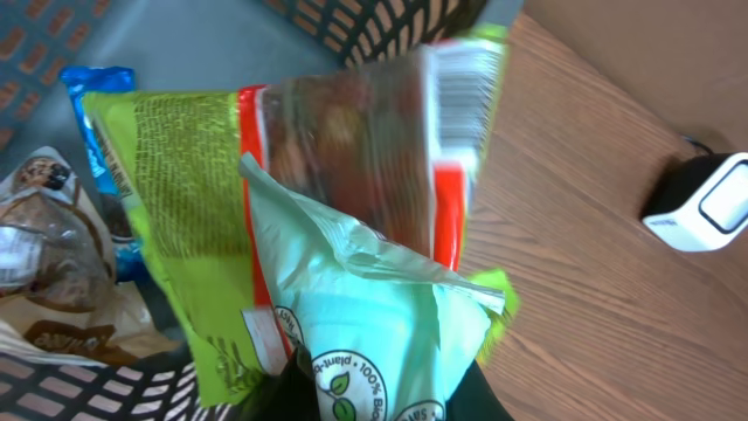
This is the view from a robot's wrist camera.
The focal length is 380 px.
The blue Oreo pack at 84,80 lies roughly 0.369m from the fingertips.
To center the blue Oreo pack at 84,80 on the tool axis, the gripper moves 0.250m left and 0.032m up.
